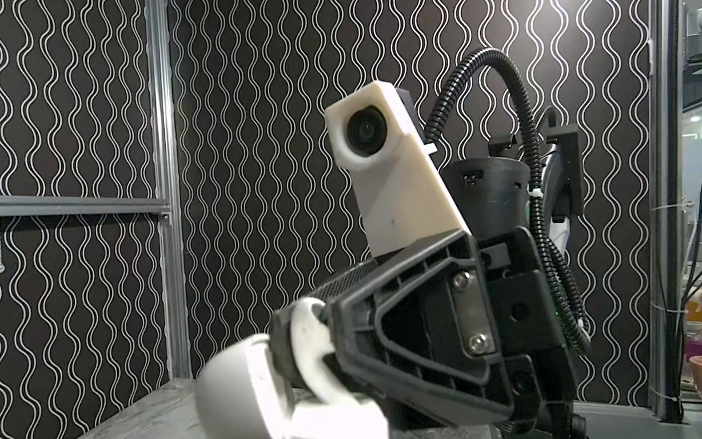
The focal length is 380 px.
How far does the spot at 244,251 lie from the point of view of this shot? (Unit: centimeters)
91.0 centimeters
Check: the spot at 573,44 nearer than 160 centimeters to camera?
Yep
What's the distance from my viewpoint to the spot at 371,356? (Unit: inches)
3.8 inches
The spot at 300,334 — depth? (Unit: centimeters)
9.4 centimeters
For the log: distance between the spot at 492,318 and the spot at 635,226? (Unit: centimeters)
71.0 centimeters
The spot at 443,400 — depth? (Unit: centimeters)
11.2 centimeters
